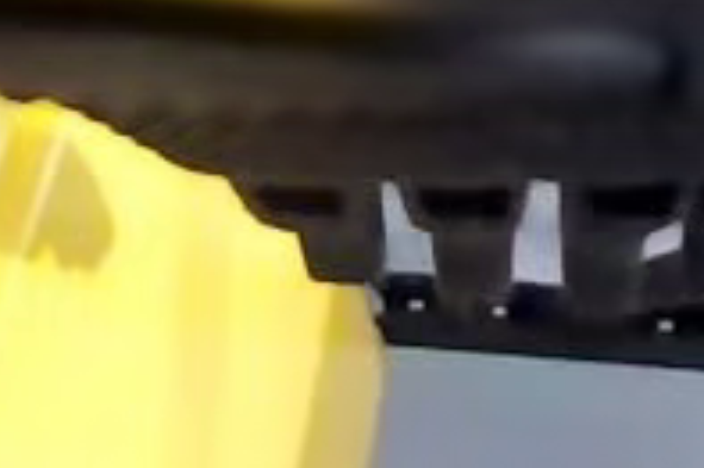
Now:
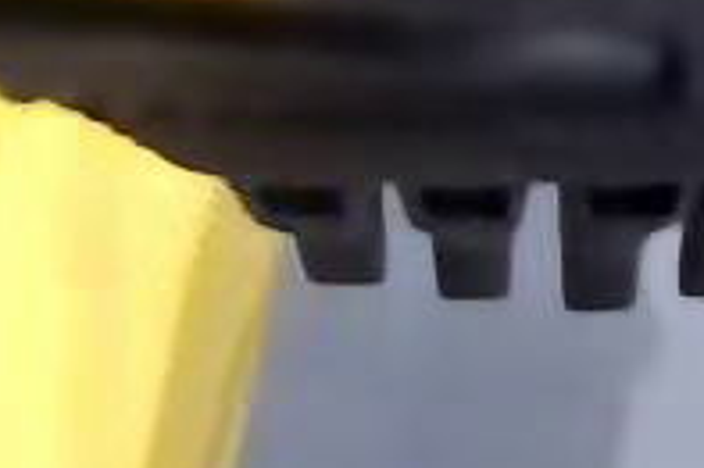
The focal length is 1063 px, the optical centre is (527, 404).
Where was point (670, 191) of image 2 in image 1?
on the gripper
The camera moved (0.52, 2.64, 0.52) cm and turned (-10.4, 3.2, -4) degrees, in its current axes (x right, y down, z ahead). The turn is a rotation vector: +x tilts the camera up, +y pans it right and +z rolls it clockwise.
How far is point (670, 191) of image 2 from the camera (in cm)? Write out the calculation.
Match in image 1: it moves with the camera, so can't triangulate
Depth ≈ 8.8 cm
